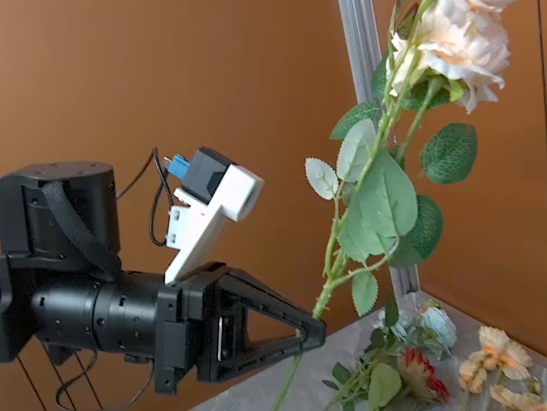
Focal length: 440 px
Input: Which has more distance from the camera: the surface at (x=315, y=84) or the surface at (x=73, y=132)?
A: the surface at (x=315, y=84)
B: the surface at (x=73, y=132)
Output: A: the surface at (x=315, y=84)
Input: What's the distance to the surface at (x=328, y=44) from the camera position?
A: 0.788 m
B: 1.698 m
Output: A: 0.788 m
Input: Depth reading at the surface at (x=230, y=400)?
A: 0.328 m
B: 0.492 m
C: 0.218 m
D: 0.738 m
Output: D: 0.738 m
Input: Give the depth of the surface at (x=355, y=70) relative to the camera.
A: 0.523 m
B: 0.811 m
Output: B: 0.811 m
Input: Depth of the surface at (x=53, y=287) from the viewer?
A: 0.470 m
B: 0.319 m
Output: B: 0.319 m
